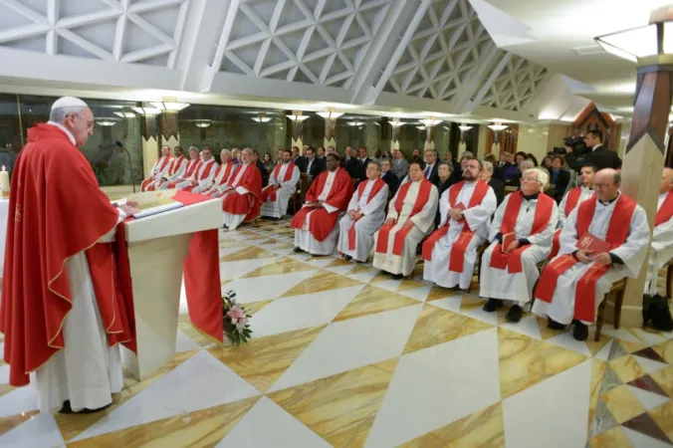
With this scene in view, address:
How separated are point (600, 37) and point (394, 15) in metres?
8.53

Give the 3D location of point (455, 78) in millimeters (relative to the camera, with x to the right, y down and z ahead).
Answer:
(3790, -4647, 14727)

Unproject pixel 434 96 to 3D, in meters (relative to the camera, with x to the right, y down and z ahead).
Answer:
(3.13, -4.08, 14.73)

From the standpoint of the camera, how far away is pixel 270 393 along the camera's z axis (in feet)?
9.81

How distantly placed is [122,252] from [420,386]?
2097 mm

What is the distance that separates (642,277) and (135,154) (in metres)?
13.1

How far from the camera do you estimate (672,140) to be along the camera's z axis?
433 inches

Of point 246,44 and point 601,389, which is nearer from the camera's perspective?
point 601,389

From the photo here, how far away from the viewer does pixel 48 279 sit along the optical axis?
235 centimetres

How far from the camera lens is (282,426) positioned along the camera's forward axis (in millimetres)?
2650

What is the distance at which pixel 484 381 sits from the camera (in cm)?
321

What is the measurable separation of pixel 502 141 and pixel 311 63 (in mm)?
13477

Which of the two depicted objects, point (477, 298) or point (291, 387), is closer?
point (291, 387)

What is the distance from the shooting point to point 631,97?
31.4 feet

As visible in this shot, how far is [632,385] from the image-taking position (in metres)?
3.22

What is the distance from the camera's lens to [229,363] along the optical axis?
11.1ft

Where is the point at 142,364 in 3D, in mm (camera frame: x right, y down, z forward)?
(-1280, 932, 3057)

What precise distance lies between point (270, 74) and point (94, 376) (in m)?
8.89

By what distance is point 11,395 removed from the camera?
2.93m

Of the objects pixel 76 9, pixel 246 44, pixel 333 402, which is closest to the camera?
pixel 333 402

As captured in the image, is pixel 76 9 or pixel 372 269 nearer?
pixel 372 269

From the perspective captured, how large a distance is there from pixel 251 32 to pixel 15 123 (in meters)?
6.43

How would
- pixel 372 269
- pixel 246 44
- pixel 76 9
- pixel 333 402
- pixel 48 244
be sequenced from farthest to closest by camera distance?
pixel 246 44 > pixel 76 9 > pixel 372 269 > pixel 333 402 > pixel 48 244
